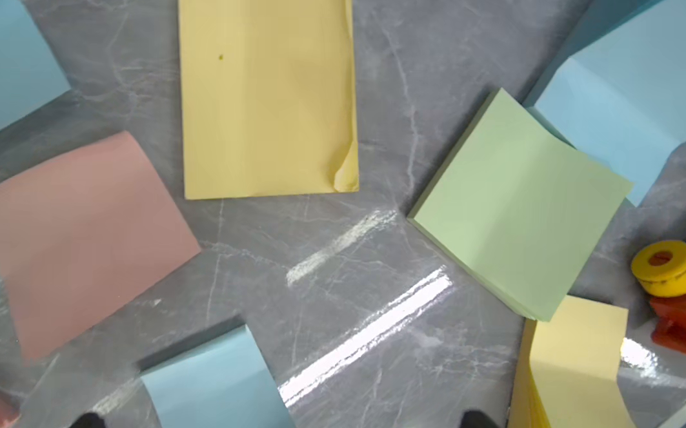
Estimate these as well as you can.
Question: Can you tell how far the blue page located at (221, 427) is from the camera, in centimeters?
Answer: around 18.6 cm

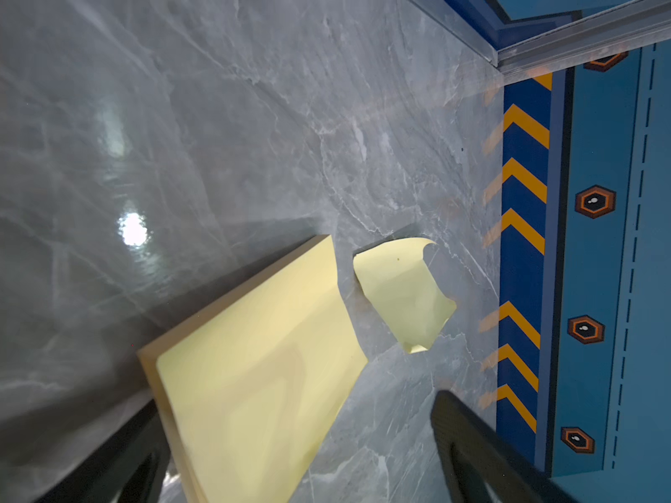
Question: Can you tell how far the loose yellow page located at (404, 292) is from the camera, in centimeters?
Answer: around 22.1 cm

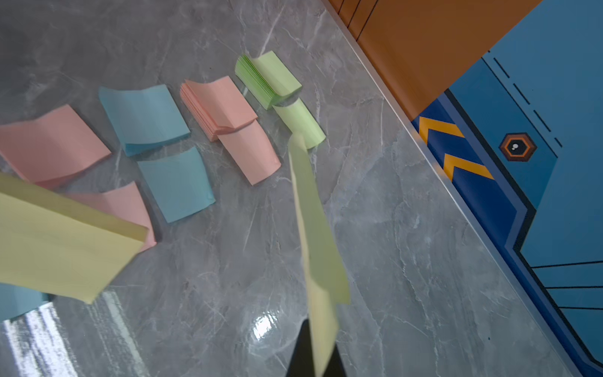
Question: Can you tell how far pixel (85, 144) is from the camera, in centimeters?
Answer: around 30.9 cm

